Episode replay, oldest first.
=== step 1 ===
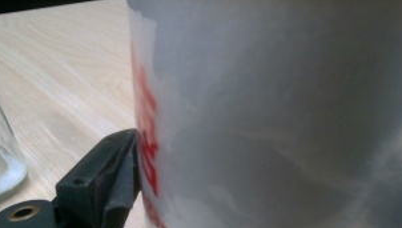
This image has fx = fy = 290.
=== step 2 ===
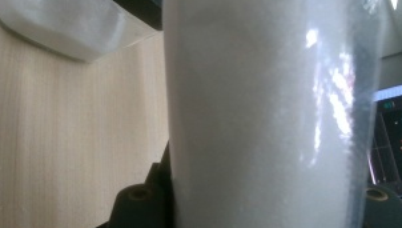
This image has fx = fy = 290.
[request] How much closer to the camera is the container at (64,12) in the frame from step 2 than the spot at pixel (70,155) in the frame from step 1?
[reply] 5.0 cm.
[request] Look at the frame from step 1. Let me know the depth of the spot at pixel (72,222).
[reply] Approx. 6.6 cm.
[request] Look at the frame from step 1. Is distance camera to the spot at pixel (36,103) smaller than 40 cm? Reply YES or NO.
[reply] YES.
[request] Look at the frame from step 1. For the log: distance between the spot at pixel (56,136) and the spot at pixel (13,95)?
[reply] Approx. 9.6 cm.
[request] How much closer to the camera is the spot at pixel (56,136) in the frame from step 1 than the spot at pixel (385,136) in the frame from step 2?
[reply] 218.4 cm.
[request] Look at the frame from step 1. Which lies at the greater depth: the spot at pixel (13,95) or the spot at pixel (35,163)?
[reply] The spot at pixel (13,95).
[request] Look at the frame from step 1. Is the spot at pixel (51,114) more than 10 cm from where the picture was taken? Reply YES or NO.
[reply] YES.
